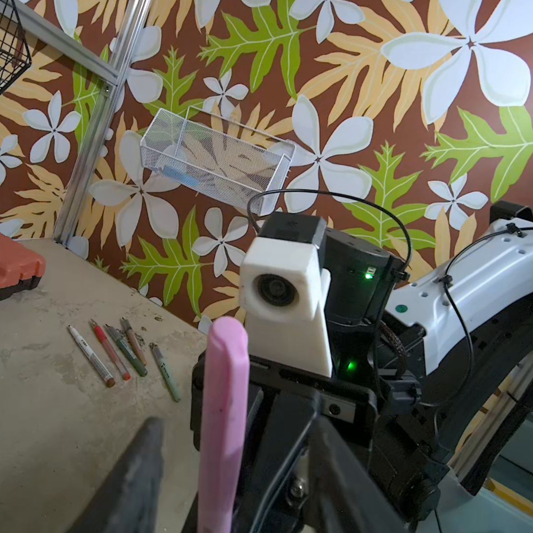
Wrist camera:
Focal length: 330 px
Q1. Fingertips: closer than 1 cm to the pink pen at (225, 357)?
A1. No

